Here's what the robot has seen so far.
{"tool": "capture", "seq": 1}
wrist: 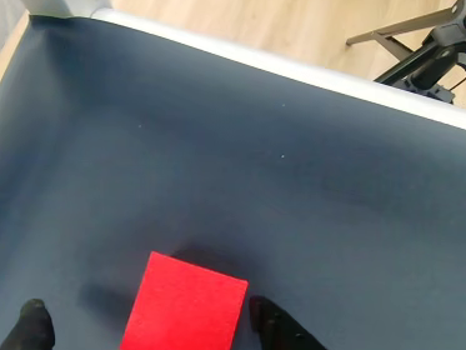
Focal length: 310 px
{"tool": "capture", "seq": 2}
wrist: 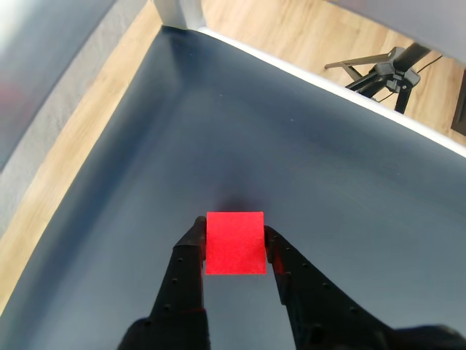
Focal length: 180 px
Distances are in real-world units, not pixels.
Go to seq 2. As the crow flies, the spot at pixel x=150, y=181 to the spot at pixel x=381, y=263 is 25.3 cm.
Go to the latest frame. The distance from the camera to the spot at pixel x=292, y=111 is 20.1 cm.
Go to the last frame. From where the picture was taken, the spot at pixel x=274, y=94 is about 20.4 cm away.
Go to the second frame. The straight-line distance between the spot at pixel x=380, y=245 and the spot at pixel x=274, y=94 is 19.3 cm.
